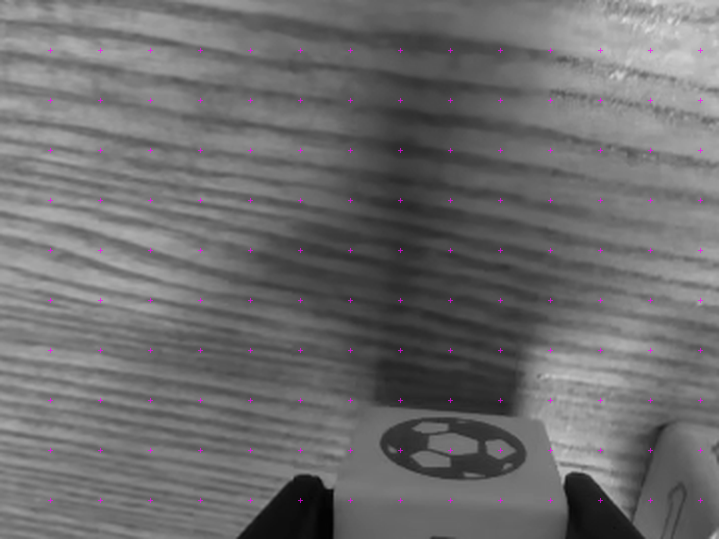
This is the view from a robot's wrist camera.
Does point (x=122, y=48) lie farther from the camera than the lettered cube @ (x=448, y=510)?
Yes.

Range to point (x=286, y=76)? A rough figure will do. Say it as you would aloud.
One hundred thirteen millimetres.

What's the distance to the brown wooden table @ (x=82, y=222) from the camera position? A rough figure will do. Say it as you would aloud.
One hundred twenty-eight millimetres.

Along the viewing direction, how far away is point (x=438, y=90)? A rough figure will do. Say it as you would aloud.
One hundred eight millimetres.

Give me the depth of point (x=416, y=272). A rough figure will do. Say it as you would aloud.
One hundred seventeen millimetres.

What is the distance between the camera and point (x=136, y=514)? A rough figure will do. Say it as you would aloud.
One hundred forty-four millimetres.

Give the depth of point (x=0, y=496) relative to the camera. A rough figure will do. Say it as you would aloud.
One hundred fifty millimetres.

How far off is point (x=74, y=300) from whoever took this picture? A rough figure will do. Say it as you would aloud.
One hundred thirty-two millimetres.

